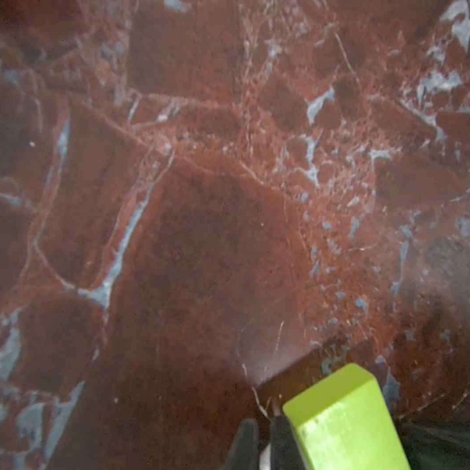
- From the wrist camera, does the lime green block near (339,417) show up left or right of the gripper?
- Right
